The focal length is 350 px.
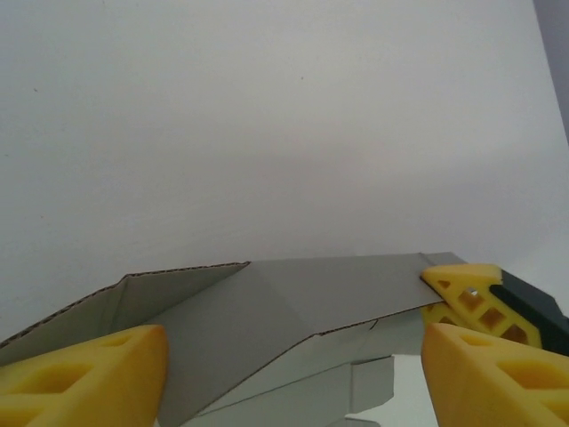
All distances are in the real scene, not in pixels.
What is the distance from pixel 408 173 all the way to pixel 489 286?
21.0 centimetres

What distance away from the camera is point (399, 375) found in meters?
0.292

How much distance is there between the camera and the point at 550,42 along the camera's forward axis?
557 mm

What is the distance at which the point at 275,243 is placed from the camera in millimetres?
247

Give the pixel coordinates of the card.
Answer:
[293,302]

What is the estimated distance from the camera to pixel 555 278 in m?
0.464

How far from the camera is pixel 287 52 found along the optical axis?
27.2 centimetres

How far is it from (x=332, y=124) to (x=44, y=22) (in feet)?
0.657

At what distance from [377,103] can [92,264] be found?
0.266 meters

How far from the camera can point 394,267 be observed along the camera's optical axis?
0.168m

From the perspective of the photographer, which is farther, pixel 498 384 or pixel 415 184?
pixel 415 184

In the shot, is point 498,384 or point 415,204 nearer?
point 498,384

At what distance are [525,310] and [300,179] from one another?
0.553 ft

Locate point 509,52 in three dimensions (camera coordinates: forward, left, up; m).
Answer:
(0.473, -0.313, 0.221)

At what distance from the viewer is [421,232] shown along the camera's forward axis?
1.088 feet

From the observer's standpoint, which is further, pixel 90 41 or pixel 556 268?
pixel 556 268

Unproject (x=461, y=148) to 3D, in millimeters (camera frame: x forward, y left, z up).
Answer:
(384, -200, 72)

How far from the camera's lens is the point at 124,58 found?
20.8cm
